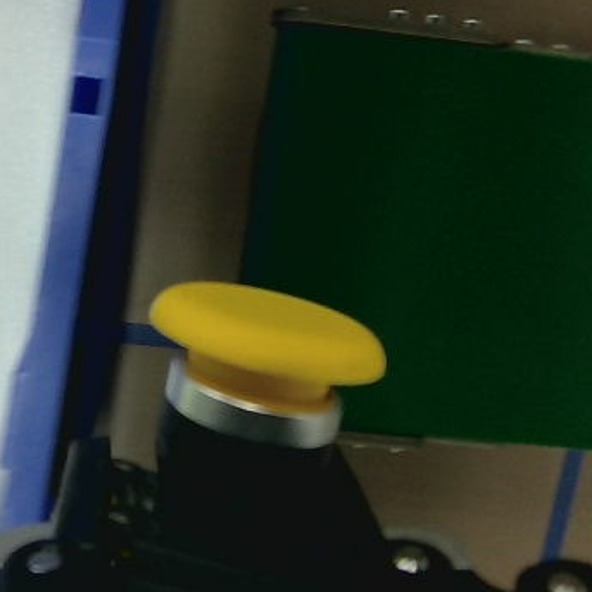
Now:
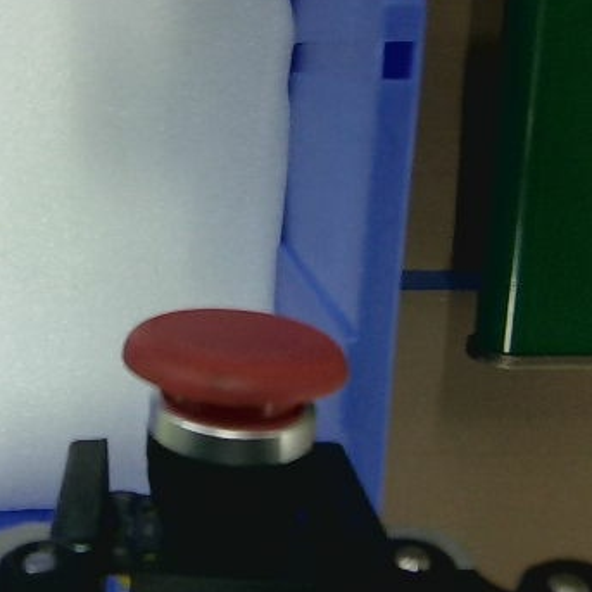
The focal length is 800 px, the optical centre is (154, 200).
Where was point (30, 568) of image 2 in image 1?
on the gripper
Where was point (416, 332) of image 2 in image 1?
hidden
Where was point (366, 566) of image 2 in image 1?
on the gripper
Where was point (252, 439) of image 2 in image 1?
moved
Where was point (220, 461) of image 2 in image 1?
on the gripper
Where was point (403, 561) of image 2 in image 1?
on the gripper
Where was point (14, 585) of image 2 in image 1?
on the gripper
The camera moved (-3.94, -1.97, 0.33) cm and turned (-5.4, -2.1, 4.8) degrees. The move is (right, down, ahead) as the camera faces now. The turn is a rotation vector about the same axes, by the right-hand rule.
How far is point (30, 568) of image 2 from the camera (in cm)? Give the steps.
In image 1: it moves with the camera, so can't triangulate
Depth by eye ~ 10.7 cm
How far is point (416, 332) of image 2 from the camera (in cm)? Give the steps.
In image 1: hidden, so can't triangulate
Depth by eye ~ 38.2 cm
